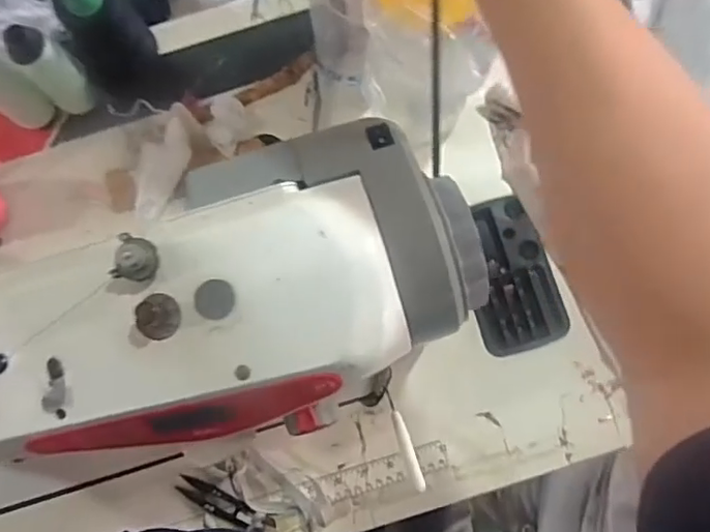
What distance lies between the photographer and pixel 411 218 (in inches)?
14.62

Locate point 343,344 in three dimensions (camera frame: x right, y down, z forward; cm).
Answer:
(-0.7, 4.7, 36.0)

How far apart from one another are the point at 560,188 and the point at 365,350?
15.5 cm

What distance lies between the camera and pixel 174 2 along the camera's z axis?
2.159ft

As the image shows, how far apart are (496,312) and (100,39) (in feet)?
1.416

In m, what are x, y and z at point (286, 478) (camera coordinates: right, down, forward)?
(-0.063, 0.195, 0.551)

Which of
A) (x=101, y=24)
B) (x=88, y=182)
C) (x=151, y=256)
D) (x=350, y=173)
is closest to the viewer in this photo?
(x=151, y=256)

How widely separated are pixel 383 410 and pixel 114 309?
0.279 m

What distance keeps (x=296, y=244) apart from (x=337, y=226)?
27 mm

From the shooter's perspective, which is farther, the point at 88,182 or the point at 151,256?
the point at 88,182

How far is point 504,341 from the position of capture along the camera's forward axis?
56.6cm

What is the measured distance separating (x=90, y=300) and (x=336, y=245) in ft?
0.492

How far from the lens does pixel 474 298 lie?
39.1 centimetres

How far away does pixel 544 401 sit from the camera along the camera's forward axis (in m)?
0.549

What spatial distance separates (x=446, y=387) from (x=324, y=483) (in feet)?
0.468

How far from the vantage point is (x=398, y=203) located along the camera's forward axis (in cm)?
37.7

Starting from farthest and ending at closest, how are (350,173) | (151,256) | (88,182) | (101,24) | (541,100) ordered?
(88,182), (101,24), (350,173), (151,256), (541,100)

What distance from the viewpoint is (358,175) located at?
0.393 metres

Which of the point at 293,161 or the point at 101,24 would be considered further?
the point at 101,24

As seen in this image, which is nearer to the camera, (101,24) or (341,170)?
(341,170)

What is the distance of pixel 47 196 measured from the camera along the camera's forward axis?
0.606 meters

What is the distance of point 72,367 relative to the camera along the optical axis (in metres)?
0.359

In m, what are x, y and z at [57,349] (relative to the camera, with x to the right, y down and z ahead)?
(-0.175, 0.050, 0.361)
